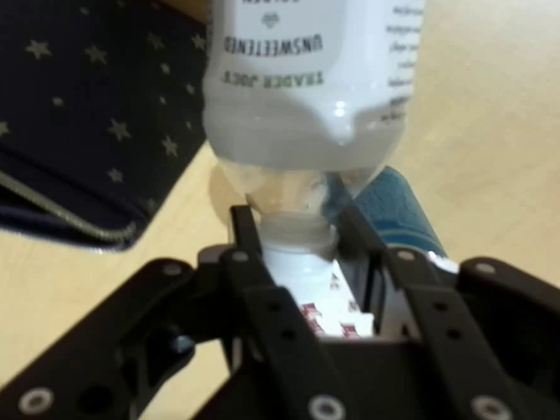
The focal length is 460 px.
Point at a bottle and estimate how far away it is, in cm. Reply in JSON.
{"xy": [314, 25], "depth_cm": 11.7}
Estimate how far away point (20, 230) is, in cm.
15.7
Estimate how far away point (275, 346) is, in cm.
8.6
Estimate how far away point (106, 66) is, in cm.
18.1
